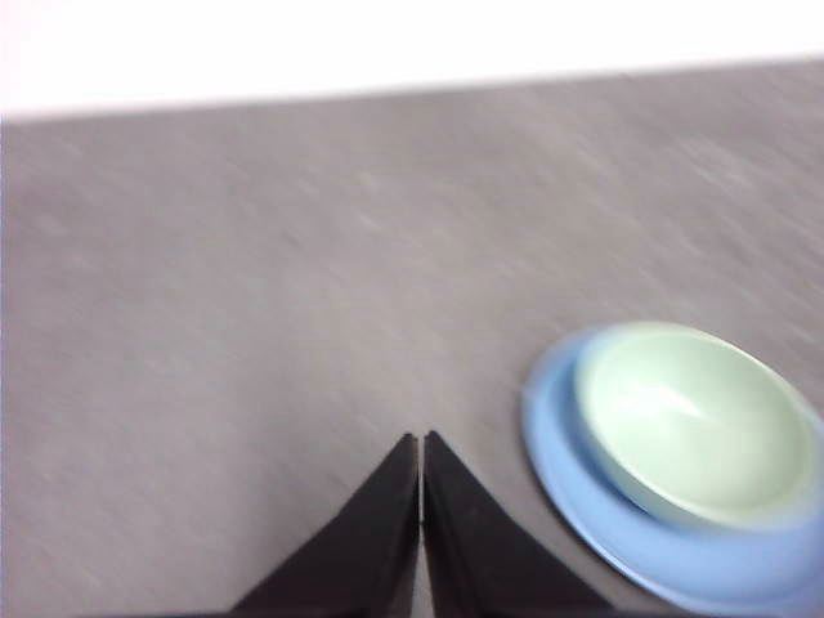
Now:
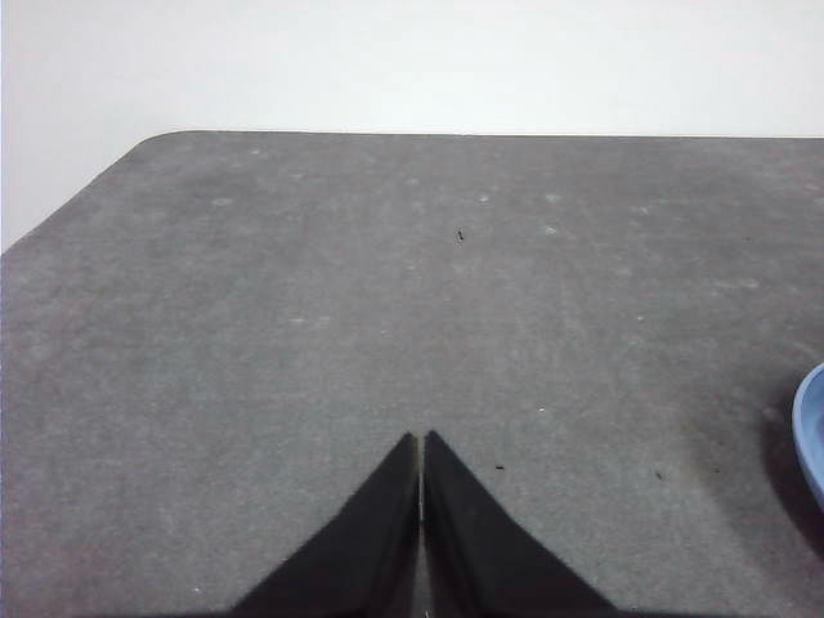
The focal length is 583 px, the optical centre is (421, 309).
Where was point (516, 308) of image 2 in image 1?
[343, 318]
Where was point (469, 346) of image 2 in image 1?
[308, 366]
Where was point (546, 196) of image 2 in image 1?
[361, 176]
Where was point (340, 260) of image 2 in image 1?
[183, 287]
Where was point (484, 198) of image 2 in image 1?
[308, 187]
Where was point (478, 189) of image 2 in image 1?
[301, 176]
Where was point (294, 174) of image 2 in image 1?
[115, 175]
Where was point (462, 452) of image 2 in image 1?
[310, 468]
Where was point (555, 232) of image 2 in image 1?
[372, 223]
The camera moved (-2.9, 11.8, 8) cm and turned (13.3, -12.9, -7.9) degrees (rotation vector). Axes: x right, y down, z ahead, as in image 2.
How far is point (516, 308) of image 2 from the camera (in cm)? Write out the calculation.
In image 1: (343, 318)
Lens distortion: small
Without the rotation = (343, 318) rotated by (-13.3, 12.9, 7.9) degrees = (465, 454)
Shift in y = 454 - 308 = 146 px
Pixels from centre = 454 - 309 = 145 px
Depth = (focal length × move down - pixels from centre × move ahead) / shift = (583 × 11.8 - 145 × 8) / 146 = (6879.4 - 1160) / 146 = 5719.4 / 146 = 39.2 cm
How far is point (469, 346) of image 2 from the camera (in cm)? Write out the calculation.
In image 1: (308, 366)
Lens distortion: small
Without the rotation = (308, 366) rotated by (-13.3, 12.9, 7.9) degrees = (422, 498)
Shift in y = 498 - 346 = 152 px
Pixels from centre = 498 - 309 = 189 px
Depth = (focal length × move down - pixels from centre × move ahead) / shift = (583 × 11.8 - 189 × 8) / 152 = (6879.4 - 1512) / 152 = 5367.4 / 152 = 35.3 cm
